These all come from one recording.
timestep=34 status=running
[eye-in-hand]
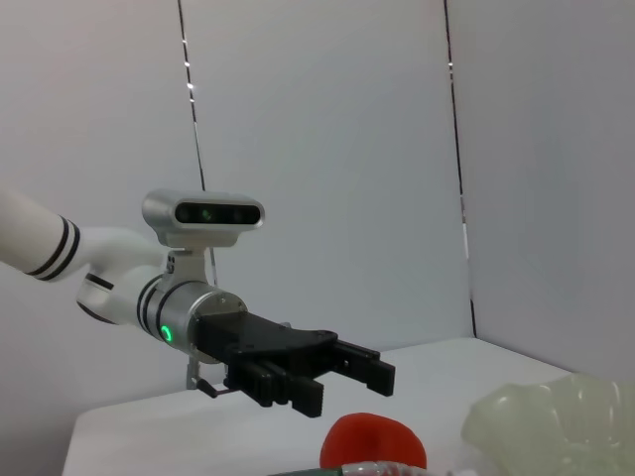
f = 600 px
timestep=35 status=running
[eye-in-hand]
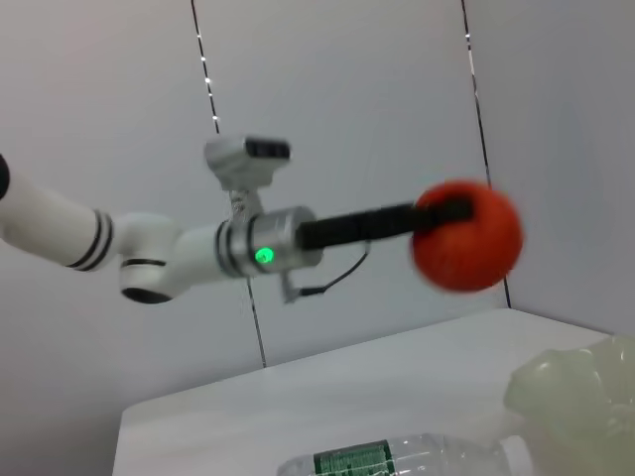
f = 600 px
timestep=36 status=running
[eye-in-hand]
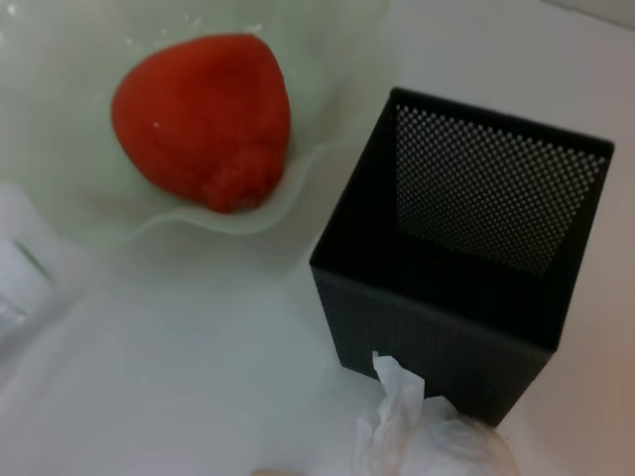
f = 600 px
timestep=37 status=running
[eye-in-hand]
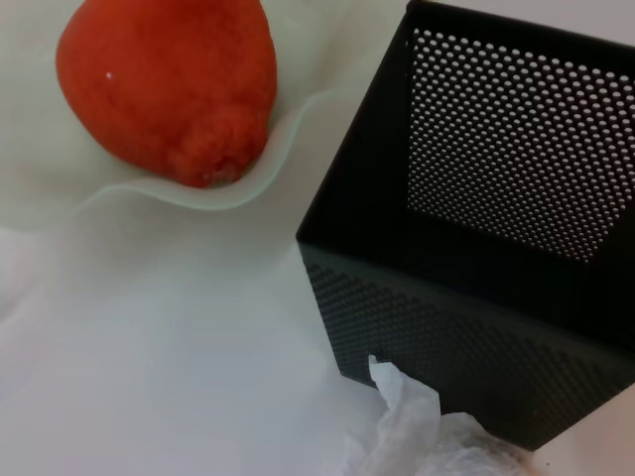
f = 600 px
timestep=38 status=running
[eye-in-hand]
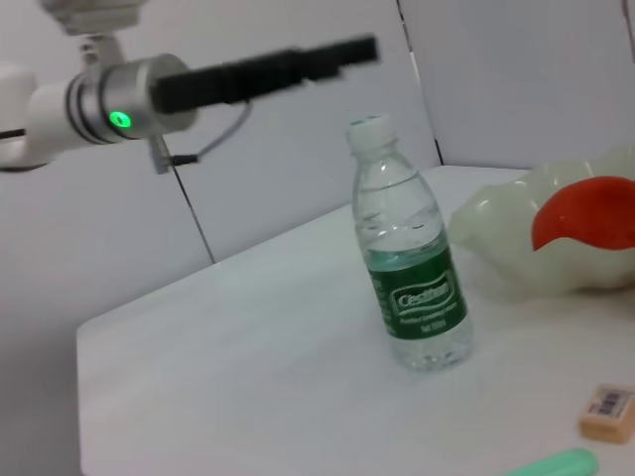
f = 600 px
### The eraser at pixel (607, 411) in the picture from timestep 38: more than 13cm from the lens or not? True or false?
true

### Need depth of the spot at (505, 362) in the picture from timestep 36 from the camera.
about 17.7cm

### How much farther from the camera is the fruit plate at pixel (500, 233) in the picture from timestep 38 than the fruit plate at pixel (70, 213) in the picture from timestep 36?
26.6cm

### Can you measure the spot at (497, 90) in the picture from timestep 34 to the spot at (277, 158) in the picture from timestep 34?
about 31.8cm

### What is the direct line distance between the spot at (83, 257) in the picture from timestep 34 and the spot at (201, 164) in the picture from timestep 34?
about 31.4cm

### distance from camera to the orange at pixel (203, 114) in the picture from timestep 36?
about 27.5cm

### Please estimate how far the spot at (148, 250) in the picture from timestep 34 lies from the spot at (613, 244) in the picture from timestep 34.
about 49.3cm

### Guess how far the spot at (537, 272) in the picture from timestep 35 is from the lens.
about 87.3cm

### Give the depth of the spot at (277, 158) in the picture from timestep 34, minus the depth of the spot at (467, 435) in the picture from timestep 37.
66.8cm

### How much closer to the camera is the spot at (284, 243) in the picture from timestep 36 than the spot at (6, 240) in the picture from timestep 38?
47.2cm

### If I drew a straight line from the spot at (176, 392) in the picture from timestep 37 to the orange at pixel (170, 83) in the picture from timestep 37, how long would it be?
about 11.4cm

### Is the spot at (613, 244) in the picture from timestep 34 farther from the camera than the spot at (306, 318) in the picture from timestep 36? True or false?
true

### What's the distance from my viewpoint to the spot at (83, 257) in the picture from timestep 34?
about 54.8cm

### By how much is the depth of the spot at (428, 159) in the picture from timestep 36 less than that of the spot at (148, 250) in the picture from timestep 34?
34.8cm

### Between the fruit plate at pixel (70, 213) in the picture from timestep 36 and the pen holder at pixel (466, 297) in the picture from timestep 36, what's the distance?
about 18.6cm

